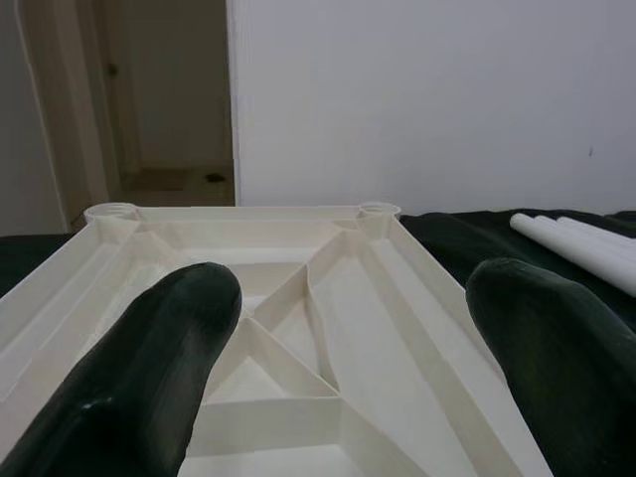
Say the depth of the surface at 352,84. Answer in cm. 50.9 centimeters
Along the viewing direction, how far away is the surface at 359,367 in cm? 26.7 centimeters
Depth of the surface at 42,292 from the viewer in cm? 31.5 centimeters
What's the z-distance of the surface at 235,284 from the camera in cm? 9.7 centimeters
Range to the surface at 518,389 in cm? 8.2 centimeters
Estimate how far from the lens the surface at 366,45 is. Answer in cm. 49.3 centimeters
